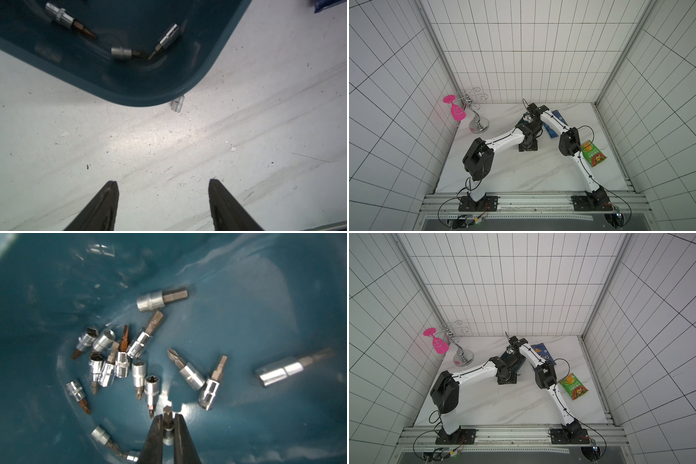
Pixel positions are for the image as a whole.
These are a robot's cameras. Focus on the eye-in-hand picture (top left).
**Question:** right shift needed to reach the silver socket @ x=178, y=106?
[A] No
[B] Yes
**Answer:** [B]

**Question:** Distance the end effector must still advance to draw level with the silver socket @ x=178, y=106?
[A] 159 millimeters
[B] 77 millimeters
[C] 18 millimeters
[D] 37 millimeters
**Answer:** [B]

